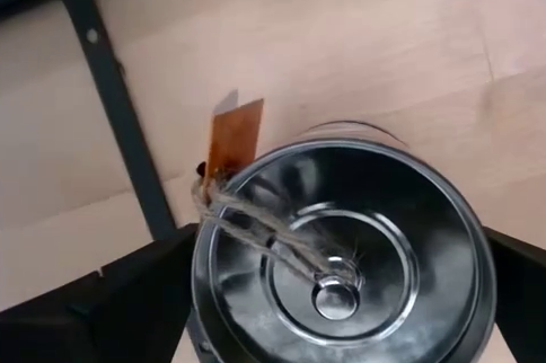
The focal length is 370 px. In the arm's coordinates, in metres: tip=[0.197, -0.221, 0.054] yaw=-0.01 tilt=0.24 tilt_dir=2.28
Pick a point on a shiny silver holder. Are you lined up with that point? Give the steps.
Shiny silver holder: pixel (335, 279)
Going straight down, the gripper lands at: (342, 243)
Error right in the image ≈ 0.000 m
Error up in the image ≈ -0.001 m
Image right, in the arm's axes = (cos(yaw), sin(yaw)) = (cos(-0.01), sin(-0.01)) = (1.000, -0.010)
Image up, in the arm's axes = (-sin(yaw), cos(yaw)) = (0.010, 1.000)
Move = error right · image right + error up · image up = 0.000 · (1.000, -0.010) + (-0.001) · (0.010, 1.000) = (0.000, -0.001) m
Goal = tip + move = (0.197, -0.221) + (0.000, -0.001) = (0.197, -0.222) m
Length of the move = √(0.000² + (-0.001)²) = 0.001 m
Lined up (within 0.02 m)? 0.001 < 0.02, so yes
